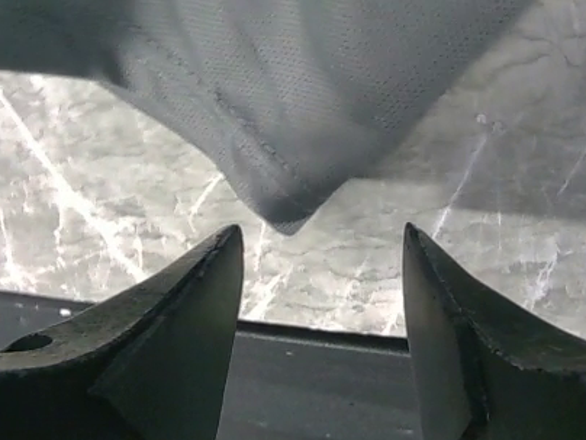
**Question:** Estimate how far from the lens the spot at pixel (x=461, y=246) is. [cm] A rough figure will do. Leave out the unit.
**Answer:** 17

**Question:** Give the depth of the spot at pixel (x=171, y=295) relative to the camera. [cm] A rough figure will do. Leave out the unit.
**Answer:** 10

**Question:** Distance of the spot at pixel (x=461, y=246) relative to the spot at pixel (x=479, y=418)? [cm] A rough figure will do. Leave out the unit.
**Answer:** 10

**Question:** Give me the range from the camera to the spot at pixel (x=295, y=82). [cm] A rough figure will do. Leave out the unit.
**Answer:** 15

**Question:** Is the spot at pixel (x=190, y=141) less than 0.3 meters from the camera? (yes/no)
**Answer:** Yes

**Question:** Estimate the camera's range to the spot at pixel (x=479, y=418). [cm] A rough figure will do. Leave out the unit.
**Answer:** 7

